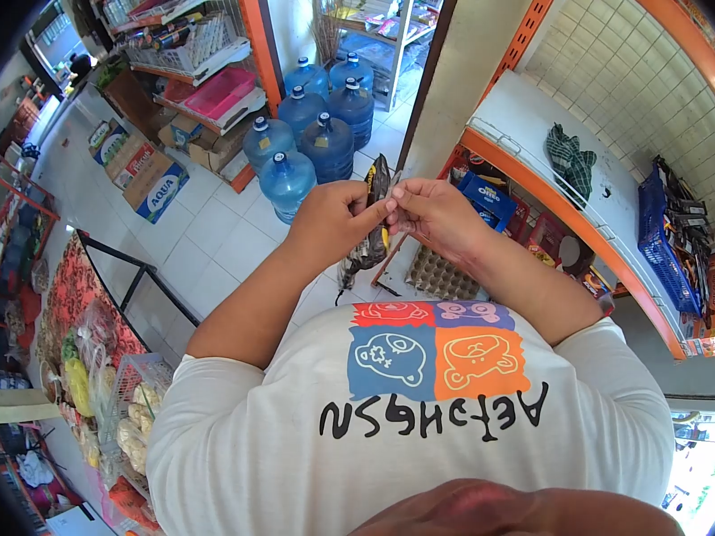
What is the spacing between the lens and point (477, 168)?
2.483 feet

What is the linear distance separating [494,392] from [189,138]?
1.829 metres

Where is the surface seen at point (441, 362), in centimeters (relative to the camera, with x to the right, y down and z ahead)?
(7.0, 7.9, 21.2)

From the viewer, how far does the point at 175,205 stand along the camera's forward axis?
1.592 m

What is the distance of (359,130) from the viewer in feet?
5.064

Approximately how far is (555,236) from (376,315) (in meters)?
0.987

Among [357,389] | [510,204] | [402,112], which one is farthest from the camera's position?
[402,112]

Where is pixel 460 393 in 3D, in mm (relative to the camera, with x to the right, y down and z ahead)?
(78, 96, 183)

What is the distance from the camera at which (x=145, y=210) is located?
1.428 m

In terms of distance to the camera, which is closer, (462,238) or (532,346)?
(532,346)

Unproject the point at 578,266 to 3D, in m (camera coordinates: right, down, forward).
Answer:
(0.738, -0.009, 0.700)

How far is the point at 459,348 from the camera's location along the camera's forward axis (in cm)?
21.8

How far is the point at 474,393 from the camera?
0.179 metres

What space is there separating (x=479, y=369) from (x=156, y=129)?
234.9 cm

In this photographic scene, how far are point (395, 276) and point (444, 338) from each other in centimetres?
109.9

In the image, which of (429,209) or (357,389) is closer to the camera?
(357,389)

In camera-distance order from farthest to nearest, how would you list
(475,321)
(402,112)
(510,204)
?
(402,112) → (510,204) → (475,321)

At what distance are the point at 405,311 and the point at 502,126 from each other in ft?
1.251

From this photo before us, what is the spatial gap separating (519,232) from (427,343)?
766 millimetres

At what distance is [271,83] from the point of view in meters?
1.145

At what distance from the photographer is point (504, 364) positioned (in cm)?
19.1

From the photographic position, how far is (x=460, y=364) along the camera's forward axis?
20.6 centimetres

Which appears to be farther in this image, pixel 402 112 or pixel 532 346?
pixel 402 112
